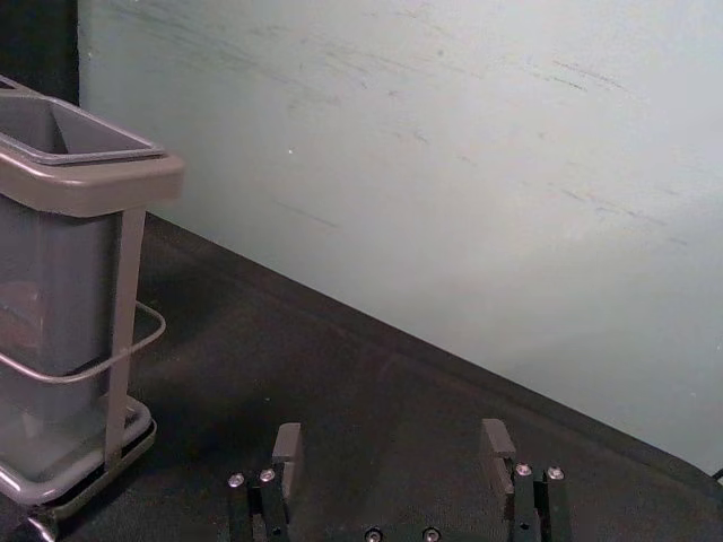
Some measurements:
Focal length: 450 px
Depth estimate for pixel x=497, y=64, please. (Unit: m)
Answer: Around 0.595 metres
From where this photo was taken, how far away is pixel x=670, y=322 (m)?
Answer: Around 0.645 metres
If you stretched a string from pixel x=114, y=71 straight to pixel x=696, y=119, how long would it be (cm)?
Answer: Around 89.6 centimetres
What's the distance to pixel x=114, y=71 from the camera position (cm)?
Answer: Around 77.5 centimetres
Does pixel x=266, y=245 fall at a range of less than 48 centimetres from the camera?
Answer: Nope
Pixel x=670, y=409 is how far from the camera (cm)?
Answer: Around 69.0 centimetres
